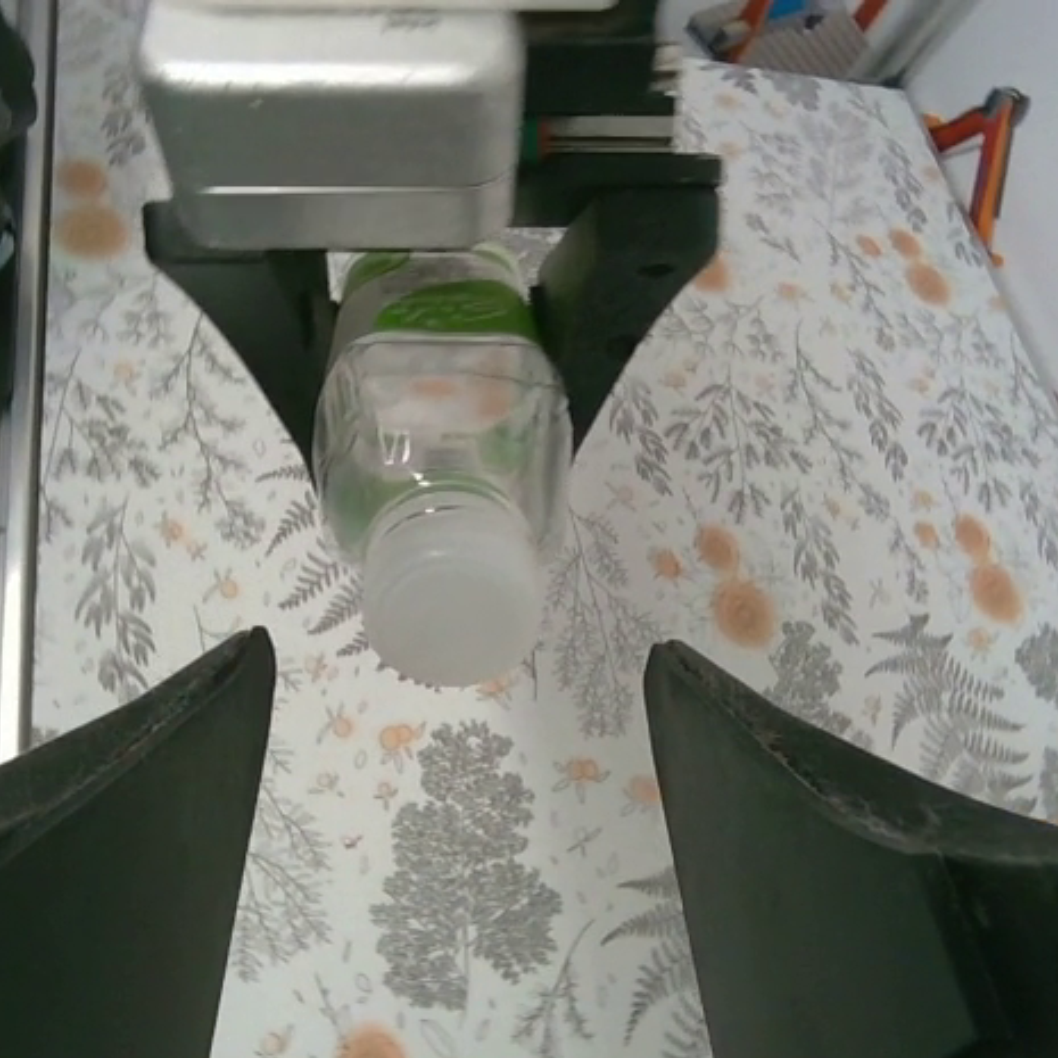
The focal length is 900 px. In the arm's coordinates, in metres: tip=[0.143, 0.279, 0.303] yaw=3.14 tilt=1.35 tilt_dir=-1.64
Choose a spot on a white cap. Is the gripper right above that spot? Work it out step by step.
White cap: at (453, 610)
Where the gripper would land: (440, 679)
Gap right in the picture ≈ 0.000 m
Gap up in the picture ≈ 0.009 m
Picture right, in the arm's axes = (cos(yaw), sin(yaw)) = (cos(3.14), sin(3.14)) = (-1.000, 0.002)
Picture up, in the arm's axes = (-sin(yaw), cos(yaw)) = (-0.002, -1.000)
Move = gap right × picture right + gap up × picture up = 0.000 × (-1.000, 0.002) + 0.009 × (-0.002, -1.000) = (0.000, -0.009) m
Target = tip + move = (0.143, 0.279) + (0.000, -0.009) = (0.143, 0.270) m
Length of the move = √(0.000² + (-0.009)²) = 0.009 m
Lined up (within 0.02 m)? 0.009 < 0.02, so yes
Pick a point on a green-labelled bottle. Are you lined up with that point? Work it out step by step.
Green-labelled bottle: at (433, 433)
Where the gripper would land: (440, 679)
Gap right in the picture ≈ -0.003 m
Gap up in the picture ≈ 0.049 m
Picture right, in the arm's axes = (cos(yaw), sin(yaw)) = (cos(3.14), sin(3.14)) = (-1.000, 0.002)
Picture up, in the arm's axes = (-sin(yaw), cos(yaw)) = (-0.002, -1.000)
Move = gap right × picture right + gap up × picture up = -0.003 × (-1.000, 0.002) + 0.049 × (-0.002, -1.000) = (0.003, -0.049) m
Target = tip + move = (0.143, 0.279) + (0.003, -0.049) = (0.146, 0.230) m
Length of the move = √(0.003² + (-0.049)²) = 0.049 m
Lined up (within 0.02 m)? 0.049 ≥ 0.02, so no
